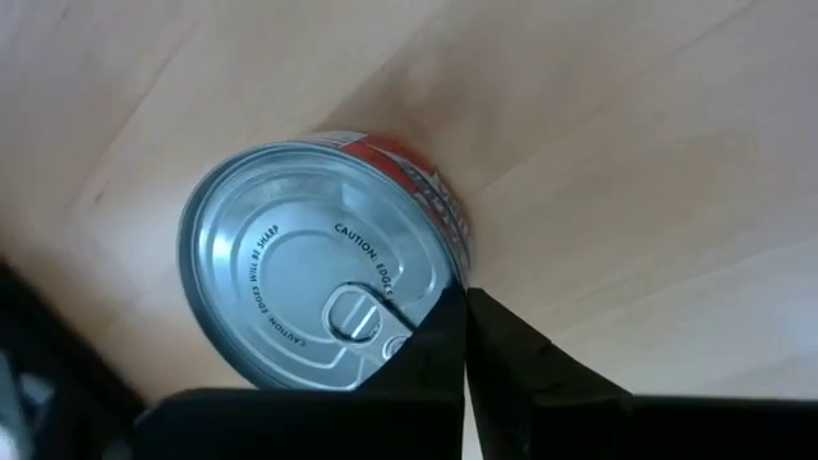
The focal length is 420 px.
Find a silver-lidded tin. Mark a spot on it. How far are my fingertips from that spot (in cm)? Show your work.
Where the fingertips would meet: at (451, 307), depth ≈ 11.0 cm
Silver-lidded tin: at (325, 238), depth ≈ 11.1 cm
Ahead = object depth − fingertip depth = 11.1 − 11.0 = 0.1 cm
Right of the fingertips ≈ -3.3 cm
Down from the fingertips ≈ -1.8 cm
Straight-line distance = √(ahead² + right² + down²) = √(0.1² + (-3.3)² + (-1.8)²) = 3.8 cm
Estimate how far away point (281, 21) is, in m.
0.122
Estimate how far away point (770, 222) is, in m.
0.109
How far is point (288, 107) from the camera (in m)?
0.132
